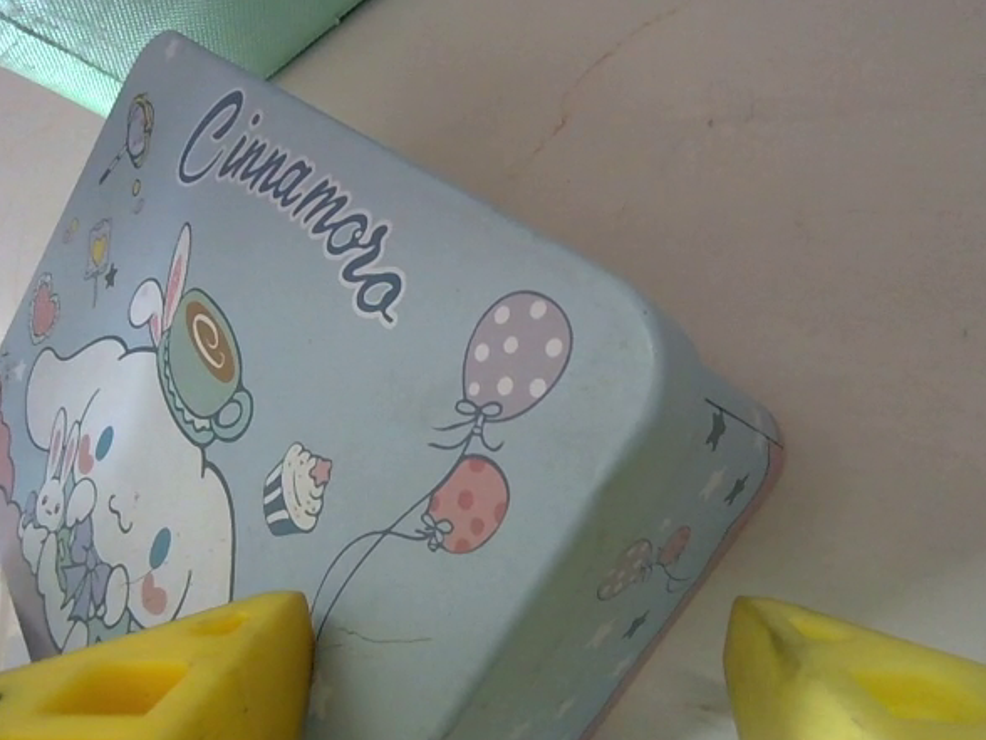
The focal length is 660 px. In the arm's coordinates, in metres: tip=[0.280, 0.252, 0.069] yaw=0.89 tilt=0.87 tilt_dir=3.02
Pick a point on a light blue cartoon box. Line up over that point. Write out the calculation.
Light blue cartoon box: at (399, 410)
Where the gripper would land: (522, 628)
Offset right in the picture ≈ -0.008 m
Offset up in the picture ≈ 0.029 m
Picture right, in the arm's axes = (cos(yaw), sin(yaw)) = (cos(0.89), sin(0.89)) = (0.629, 0.777)
Picture up, in the arm's axes = (-sin(yaw), cos(yaw)) = (-0.777, 0.629)
Move = offset right × picture right + offset up × picture up = -0.008 × (0.629, 0.777) + 0.029 × (-0.777, 0.629) = (-0.028, 0.012) m
Target = tip + move = (0.280, 0.252) + (-0.028, 0.012) = (0.252, 0.264) m
Distance to move = √((-0.028)² + 0.012²) = 0.030 m
Lined up before moving (within 0.02 m)? 0.030 ≥ 0.02, so no
